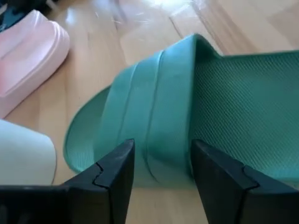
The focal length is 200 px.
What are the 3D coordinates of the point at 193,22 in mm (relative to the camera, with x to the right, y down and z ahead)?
(47, -97, 219)

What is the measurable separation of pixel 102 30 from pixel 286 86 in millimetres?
244

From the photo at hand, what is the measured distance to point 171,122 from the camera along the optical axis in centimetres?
11.3

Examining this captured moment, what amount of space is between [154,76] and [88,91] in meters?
0.136

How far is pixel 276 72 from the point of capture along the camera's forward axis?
0.452ft

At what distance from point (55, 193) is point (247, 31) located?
0.673ft

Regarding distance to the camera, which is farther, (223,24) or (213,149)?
(223,24)

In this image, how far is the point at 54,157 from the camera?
22.2cm

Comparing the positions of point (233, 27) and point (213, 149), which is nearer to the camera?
point (213, 149)

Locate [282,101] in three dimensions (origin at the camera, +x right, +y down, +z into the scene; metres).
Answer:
(0.084, -0.006, 0.128)

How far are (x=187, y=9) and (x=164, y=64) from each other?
0.135 metres

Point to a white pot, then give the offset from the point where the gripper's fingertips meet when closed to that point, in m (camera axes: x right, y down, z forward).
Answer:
[1,156], offset (-0.140, 0.019, 0.065)

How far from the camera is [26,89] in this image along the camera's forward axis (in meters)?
0.287

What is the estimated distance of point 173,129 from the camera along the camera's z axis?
110 mm

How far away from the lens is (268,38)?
0.174m

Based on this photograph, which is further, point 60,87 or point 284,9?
point 60,87

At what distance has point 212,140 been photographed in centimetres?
13.2

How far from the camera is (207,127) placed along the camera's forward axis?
0.137m
